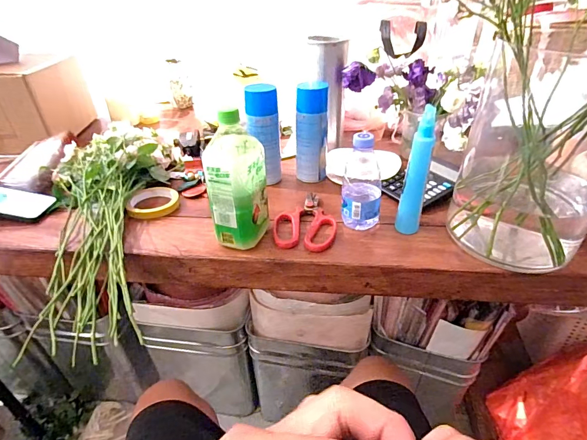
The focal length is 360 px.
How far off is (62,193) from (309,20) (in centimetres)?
89.0

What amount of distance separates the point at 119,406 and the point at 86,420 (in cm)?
11.0

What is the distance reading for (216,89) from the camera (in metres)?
1.200

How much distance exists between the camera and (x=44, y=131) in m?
0.885

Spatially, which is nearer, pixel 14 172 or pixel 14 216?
pixel 14 216

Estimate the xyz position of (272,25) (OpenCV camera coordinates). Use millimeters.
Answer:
(-69, -643, 1192)

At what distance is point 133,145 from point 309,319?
0.512 m

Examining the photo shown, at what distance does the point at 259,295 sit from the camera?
79.9 centimetres

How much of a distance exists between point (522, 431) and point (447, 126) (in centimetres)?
84.1

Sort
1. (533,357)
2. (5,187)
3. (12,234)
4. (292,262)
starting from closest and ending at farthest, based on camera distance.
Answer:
(292,262) < (12,234) < (5,187) < (533,357)

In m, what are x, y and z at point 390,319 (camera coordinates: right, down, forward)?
(0.225, 0.230, 0.824)

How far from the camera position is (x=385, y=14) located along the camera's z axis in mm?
1063

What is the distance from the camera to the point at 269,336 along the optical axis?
83.3 cm

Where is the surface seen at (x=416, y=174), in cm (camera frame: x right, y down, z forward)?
(19.4, -7.1, 56.2)

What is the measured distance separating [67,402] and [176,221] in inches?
34.78

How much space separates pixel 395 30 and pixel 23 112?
998mm

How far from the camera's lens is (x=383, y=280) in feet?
1.855

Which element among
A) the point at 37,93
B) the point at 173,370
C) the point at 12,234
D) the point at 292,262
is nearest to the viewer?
the point at 292,262

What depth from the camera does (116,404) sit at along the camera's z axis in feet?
3.640

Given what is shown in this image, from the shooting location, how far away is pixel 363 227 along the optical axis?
0.627 m

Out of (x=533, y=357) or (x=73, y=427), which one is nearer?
(x=73, y=427)

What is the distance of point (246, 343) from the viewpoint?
3.007 ft

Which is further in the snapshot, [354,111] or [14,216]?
[354,111]
